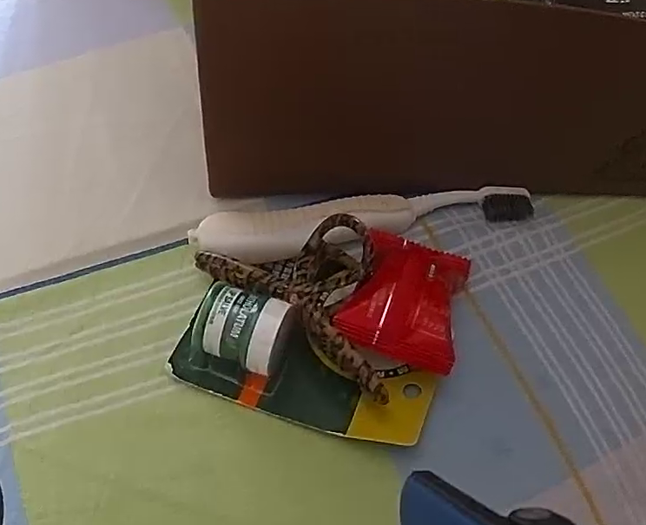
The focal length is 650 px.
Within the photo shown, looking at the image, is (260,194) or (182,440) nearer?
(182,440)

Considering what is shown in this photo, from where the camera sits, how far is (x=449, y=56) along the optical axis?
0.869 ft

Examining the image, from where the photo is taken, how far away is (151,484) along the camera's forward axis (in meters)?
0.238

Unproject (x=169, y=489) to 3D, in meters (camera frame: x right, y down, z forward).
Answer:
(-0.059, 0.089, 0.238)

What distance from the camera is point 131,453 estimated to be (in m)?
0.245

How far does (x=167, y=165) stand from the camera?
338mm

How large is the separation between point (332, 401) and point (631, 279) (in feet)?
0.591

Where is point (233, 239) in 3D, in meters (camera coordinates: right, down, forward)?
(-0.041, -0.011, 0.297)

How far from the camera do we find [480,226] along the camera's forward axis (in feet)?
1.092

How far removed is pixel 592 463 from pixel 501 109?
164 mm

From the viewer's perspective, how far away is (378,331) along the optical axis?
10.23 inches

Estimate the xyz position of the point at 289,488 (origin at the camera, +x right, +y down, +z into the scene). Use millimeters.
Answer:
(-11, 88, 243)

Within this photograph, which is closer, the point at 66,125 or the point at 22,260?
the point at 22,260

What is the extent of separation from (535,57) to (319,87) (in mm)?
98

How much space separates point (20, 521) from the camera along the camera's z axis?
222mm

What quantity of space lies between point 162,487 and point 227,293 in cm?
8.3

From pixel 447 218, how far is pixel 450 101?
69mm

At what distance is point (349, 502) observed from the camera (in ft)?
0.791

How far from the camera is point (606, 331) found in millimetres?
301

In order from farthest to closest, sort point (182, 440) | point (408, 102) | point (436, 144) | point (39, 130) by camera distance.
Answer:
point (39, 130) > point (436, 144) > point (408, 102) > point (182, 440)

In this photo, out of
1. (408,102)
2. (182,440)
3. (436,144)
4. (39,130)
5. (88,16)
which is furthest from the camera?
(88,16)

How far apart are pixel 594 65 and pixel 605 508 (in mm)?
194
